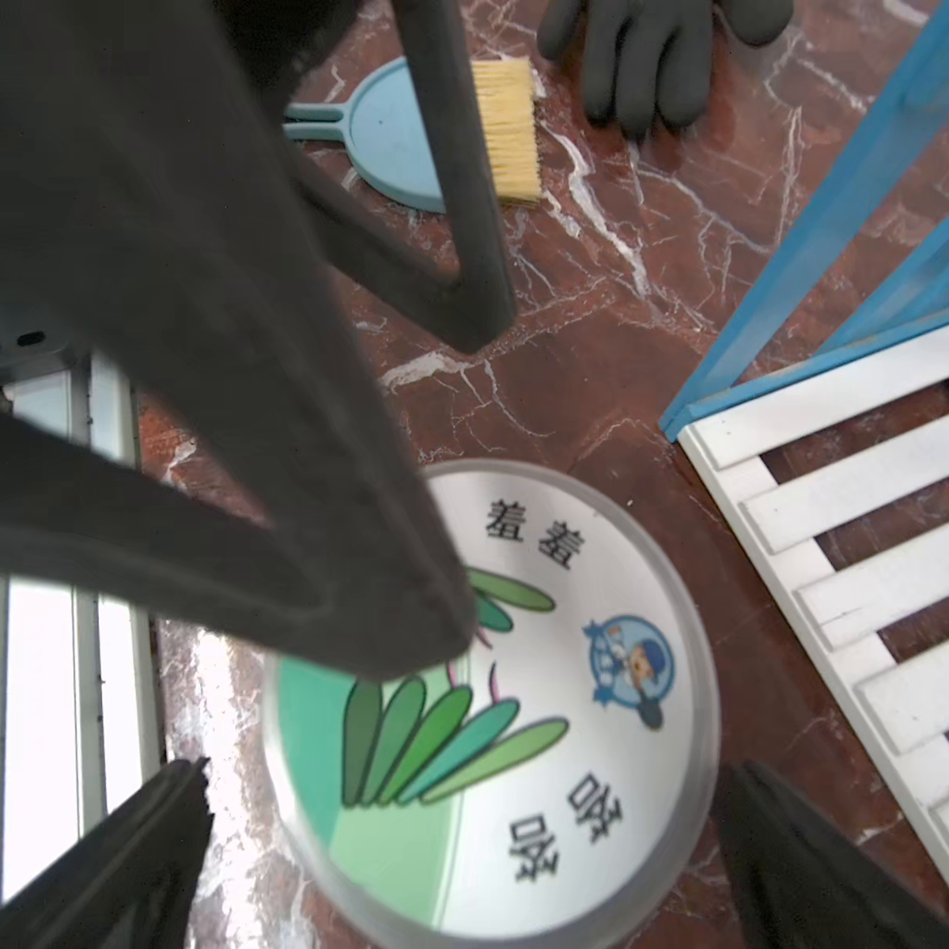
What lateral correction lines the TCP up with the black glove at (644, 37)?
right 10.0 cm

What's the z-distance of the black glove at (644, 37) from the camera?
29.9 cm

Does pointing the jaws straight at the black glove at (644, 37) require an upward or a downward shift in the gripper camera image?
up

